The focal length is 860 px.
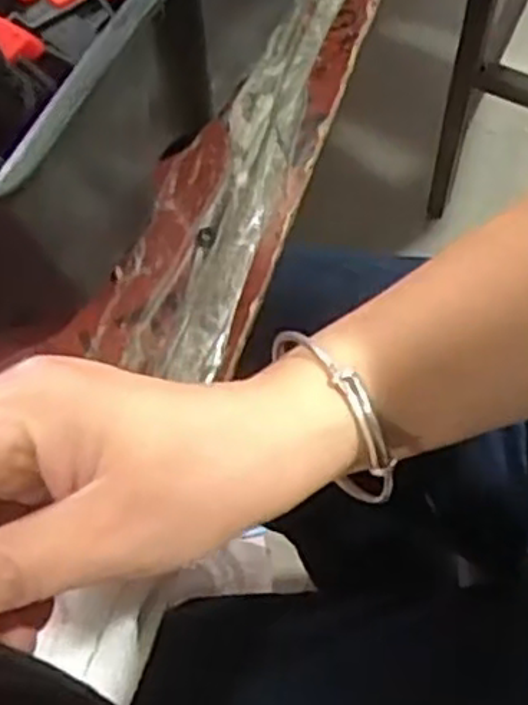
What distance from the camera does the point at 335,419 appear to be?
26.4cm

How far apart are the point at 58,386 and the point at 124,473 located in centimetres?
2.9

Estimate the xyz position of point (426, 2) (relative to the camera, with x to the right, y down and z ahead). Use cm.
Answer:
(24.2, -51.9, 127.1)

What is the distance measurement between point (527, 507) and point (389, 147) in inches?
36.97

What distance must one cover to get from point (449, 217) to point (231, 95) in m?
1.00

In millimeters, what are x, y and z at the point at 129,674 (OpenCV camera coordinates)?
(-54, 130, 353)

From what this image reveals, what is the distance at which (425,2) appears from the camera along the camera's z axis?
1.27 m

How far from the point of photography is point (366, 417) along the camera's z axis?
268mm

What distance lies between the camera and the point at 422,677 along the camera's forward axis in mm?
455

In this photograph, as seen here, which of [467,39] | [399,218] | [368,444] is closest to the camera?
[368,444]

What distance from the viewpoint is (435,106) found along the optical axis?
1.56m

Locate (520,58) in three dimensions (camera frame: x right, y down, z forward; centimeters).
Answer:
(40.3, -46.3, 133.6)

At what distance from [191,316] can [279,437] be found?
0.16 meters

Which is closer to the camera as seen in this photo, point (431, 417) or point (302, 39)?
point (431, 417)

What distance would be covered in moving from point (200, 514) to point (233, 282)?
0.626ft

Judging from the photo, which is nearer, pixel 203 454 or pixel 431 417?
pixel 203 454

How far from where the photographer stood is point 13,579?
0.23m

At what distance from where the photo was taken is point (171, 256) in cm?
42.3

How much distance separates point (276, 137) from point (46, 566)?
0.27 meters

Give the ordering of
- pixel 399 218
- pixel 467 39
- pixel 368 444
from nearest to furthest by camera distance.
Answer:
pixel 368 444
pixel 467 39
pixel 399 218

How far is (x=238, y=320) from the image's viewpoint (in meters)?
0.40

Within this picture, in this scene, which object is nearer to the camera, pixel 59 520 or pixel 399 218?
pixel 59 520

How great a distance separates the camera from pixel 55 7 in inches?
15.42
